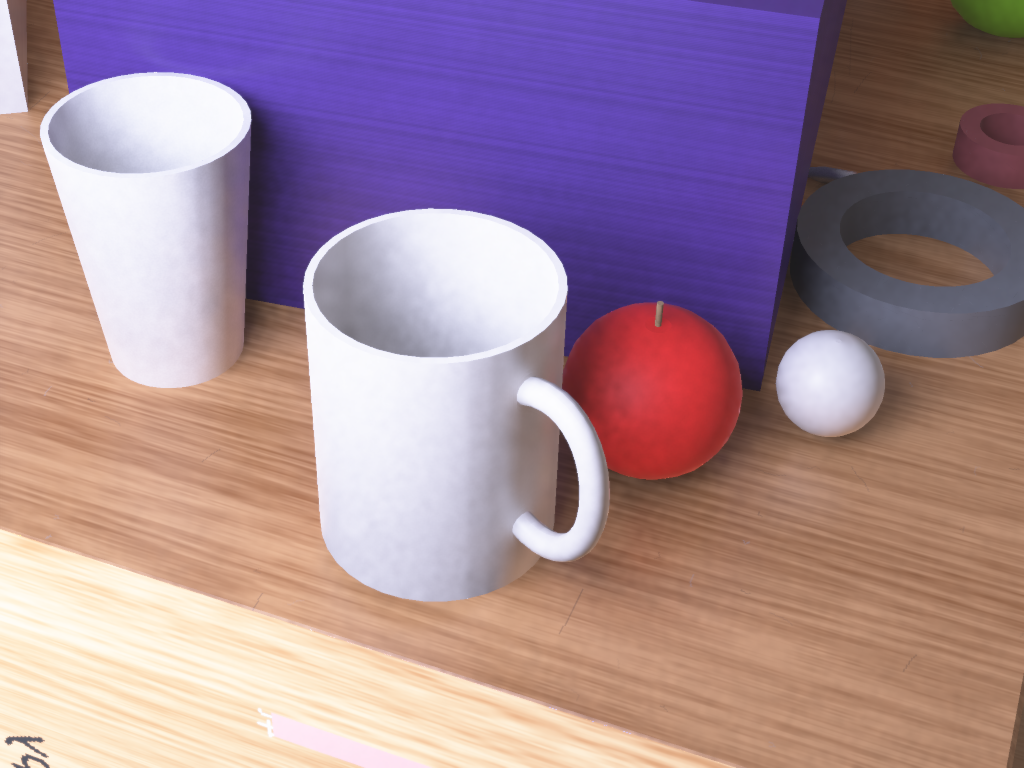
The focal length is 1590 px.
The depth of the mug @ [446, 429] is 51.7 centimeters.
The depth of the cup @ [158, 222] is 59.5 centimeters.
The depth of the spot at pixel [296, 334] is 68.7 centimeters.
